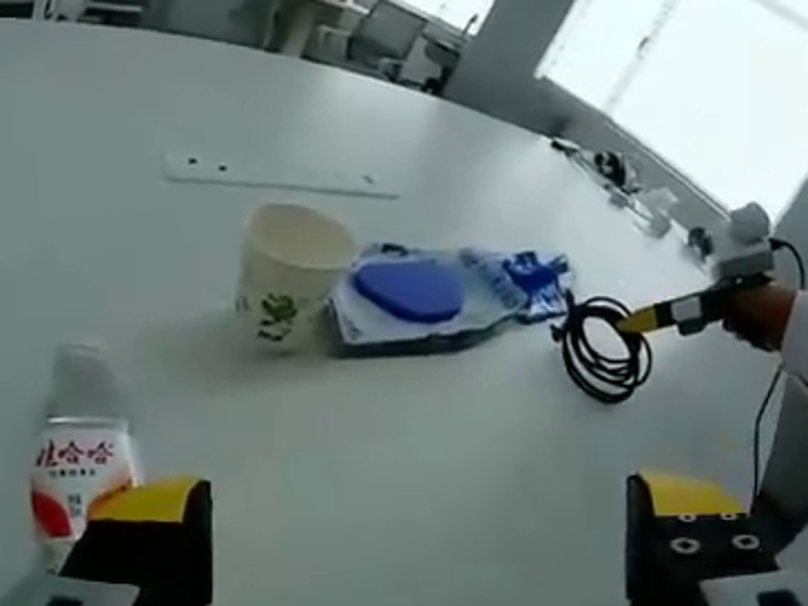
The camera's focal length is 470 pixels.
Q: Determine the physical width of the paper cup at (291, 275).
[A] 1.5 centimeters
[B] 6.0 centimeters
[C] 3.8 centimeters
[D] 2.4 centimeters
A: [B] 6.0 centimeters
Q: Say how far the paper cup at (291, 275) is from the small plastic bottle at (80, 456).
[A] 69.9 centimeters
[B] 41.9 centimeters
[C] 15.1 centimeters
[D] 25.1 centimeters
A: [C] 15.1 centimeters
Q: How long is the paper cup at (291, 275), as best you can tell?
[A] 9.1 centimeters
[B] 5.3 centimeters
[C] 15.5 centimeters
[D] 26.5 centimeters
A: [A] 9.1 centimeters
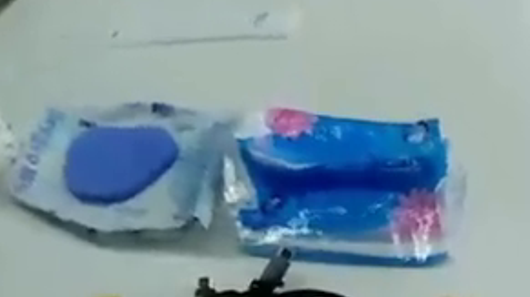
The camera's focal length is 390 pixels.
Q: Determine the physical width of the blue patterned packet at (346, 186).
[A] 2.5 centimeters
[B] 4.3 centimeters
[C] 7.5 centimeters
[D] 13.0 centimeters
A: [D] 13.0 centimeters
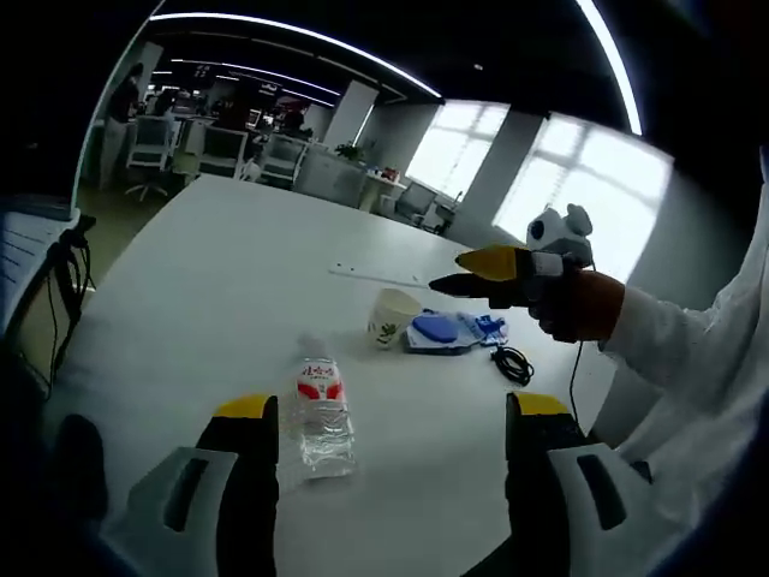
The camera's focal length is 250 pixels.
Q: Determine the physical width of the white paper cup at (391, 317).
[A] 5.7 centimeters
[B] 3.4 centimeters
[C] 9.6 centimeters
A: [A] 5.7 centimeters
